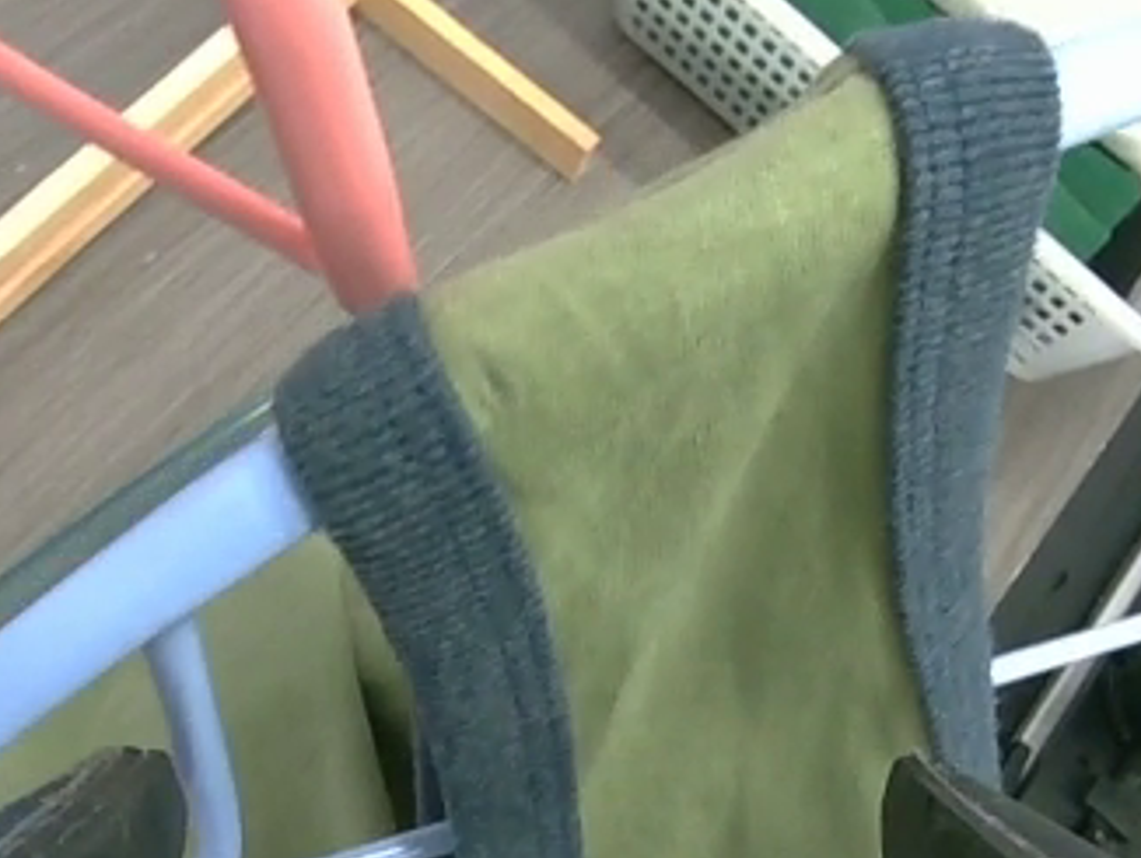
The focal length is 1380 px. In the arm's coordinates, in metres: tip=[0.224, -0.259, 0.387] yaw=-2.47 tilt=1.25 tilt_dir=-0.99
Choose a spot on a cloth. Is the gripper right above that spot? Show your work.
Cloth: pixel (645, 485)
Spot straight below the gripper: (528, 781)
Gap right in the image ≈ 0.006 m
Gap up in the image ≈ 0.026 m
Image right, in the arm's axes = (cos(yaw), sin(yaw)) = (cos(-2.47), sin(-2.47)) = (-0.783, -0.622)
Image up, in the arm's axes = (-sin(yaw), cos(yaw)) = (0.622, -0.783)
Move = gap right × image right + gap up × image up = 0.006 × (-0.783, -0.622) + 0.026 × (0.622, -0.783) = (0.011, -0.024) m
New position = tip + move = (0.224, -0.259) + (0.011, -0.024) = (0.235, -0.283) m
Length of the move = √(0.011² + (-0.024)²) = 0.026 m
Lined up (within 0.02 m)? 0.026 ≥ 0.02, so no
